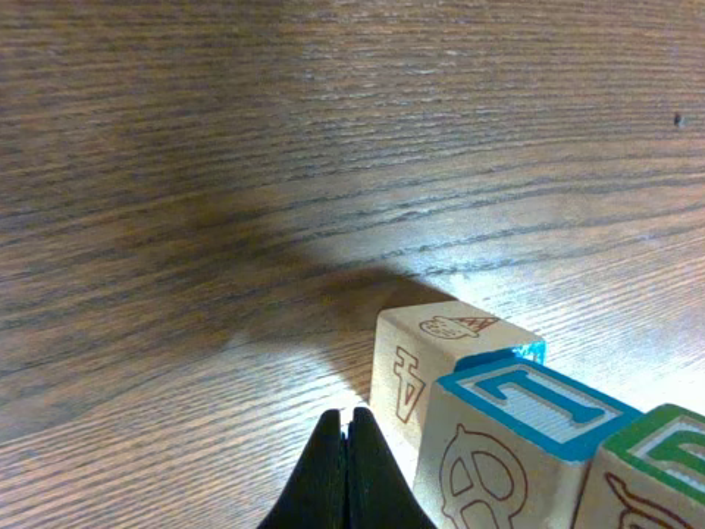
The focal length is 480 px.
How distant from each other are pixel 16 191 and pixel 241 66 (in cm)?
4.6

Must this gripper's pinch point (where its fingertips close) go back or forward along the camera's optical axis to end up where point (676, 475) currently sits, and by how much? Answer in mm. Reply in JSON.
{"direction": "back", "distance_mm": 28}

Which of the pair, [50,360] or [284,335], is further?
[284,335]

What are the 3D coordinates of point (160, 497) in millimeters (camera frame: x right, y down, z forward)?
(-44, 53, 108)

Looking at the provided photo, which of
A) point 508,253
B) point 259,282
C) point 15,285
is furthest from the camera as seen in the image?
point 508,253

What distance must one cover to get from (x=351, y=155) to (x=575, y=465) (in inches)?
3.00

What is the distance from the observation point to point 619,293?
7.16 inches

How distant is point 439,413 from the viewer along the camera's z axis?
0.096m

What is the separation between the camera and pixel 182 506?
112mm

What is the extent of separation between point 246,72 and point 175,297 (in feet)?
0.157

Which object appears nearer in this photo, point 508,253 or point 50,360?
point 50,360

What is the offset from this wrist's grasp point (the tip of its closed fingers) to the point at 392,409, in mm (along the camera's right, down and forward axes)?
(12, 3, 26)

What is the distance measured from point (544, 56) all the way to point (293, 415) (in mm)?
119

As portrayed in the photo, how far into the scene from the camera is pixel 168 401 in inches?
4.08

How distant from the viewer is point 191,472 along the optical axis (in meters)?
0.111

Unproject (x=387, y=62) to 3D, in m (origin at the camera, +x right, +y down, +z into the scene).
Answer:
(0.008, -0.047, 0.110)

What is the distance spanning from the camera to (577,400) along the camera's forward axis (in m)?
0.090

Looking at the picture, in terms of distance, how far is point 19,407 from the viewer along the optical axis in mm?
89

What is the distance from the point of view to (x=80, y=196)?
0.282 ft

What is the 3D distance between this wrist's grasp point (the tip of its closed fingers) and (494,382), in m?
0.032

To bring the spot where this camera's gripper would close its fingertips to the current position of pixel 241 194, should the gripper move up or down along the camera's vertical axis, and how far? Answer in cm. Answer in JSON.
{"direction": "up", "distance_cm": 4.9}

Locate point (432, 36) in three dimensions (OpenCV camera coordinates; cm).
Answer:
(1.9, -5.5, 11.4)

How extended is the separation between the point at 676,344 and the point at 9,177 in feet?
0.829

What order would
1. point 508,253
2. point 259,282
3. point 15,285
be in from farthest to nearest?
point 508,253 > point 259,282 > point 15,285

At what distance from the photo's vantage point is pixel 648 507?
2.63 inches

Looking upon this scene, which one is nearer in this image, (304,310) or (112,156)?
(112,156)
